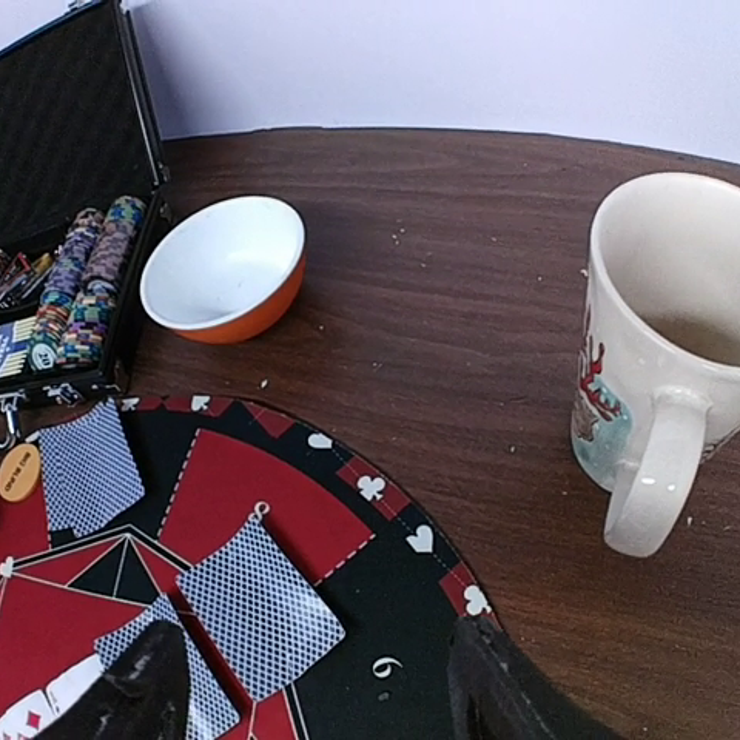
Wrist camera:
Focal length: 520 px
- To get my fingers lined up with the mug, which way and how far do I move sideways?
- Just about 10.5 centimetres right.
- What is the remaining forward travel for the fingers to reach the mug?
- I'd say 5.6 centimetres.
